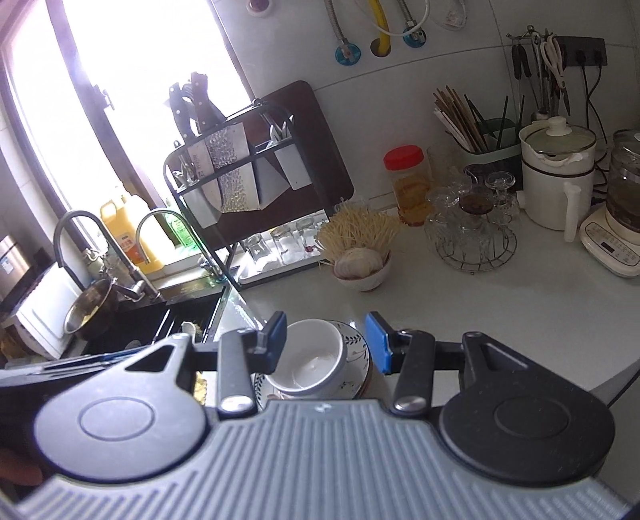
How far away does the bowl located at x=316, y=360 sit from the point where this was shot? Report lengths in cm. 43.2 cm
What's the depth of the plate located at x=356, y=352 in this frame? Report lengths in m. 0.423 m
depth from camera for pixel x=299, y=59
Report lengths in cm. 57.0 cm
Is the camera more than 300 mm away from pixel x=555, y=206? Yes
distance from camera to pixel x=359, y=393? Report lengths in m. 0.359 m
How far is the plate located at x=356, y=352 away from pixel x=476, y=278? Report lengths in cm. 26.0 cm
